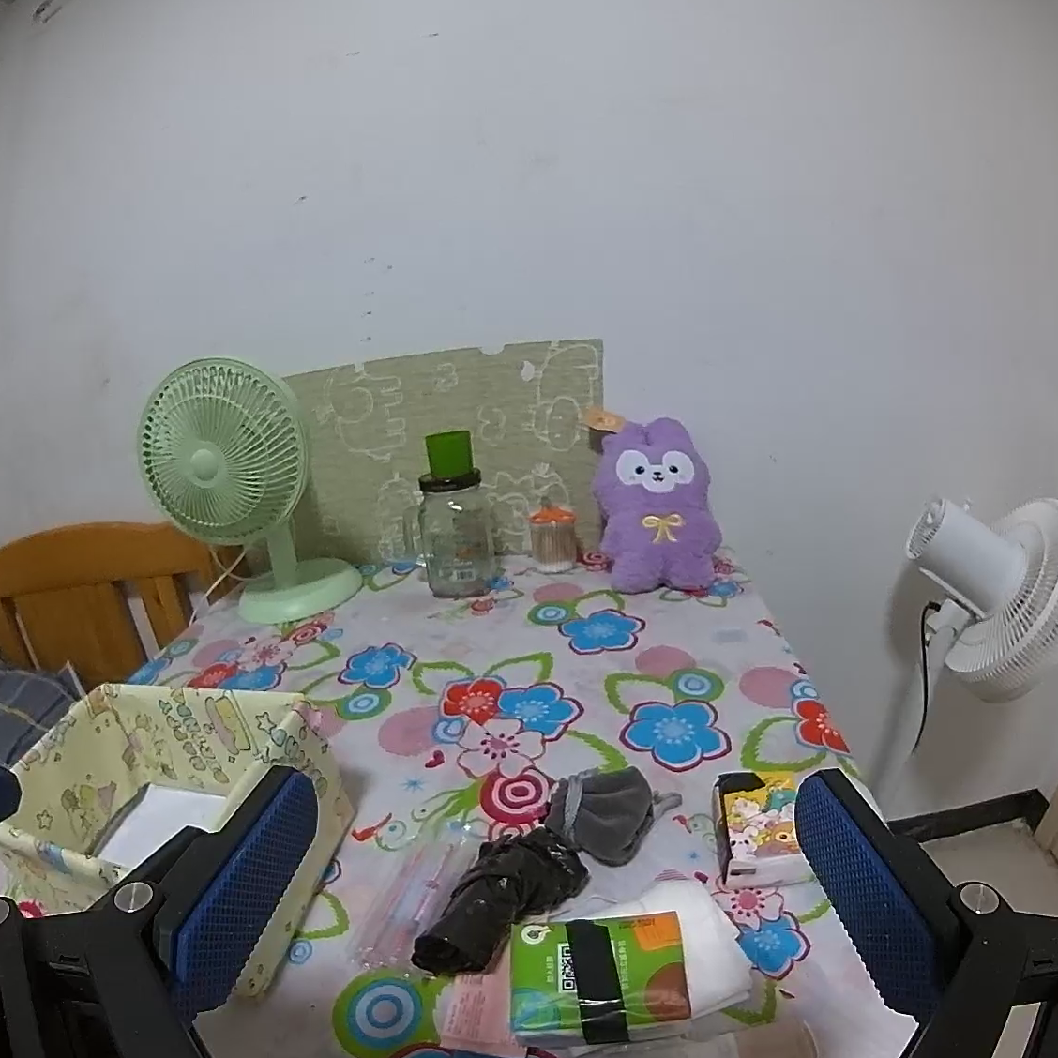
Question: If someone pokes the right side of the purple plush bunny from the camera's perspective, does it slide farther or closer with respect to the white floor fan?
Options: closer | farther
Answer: farther

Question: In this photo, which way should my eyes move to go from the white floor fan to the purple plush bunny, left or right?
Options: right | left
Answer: left

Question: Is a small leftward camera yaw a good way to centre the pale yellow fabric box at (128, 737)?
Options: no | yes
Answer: yes

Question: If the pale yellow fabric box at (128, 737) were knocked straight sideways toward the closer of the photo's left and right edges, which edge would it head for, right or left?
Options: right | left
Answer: left

